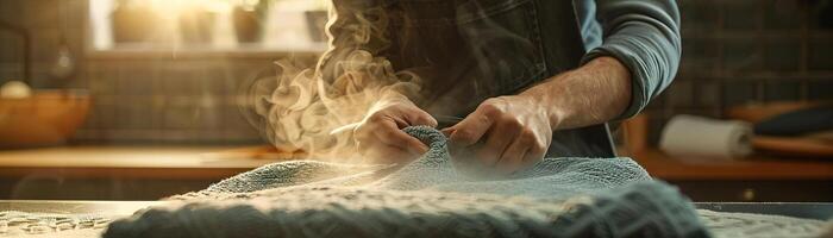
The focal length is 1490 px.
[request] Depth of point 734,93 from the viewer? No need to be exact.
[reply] Its depth is about 3.12 metres.
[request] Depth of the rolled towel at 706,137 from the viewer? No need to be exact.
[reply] Its depth is about 2.68 metres.
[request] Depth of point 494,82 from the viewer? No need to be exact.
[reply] Its depth is about 1.86 metres.
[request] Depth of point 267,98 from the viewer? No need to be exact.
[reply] Its depth is about 3.25 metres.
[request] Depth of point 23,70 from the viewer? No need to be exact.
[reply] Its depth is about 3.21 metres.
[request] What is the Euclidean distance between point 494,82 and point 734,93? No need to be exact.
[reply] Around 1.39 metres, point to point.
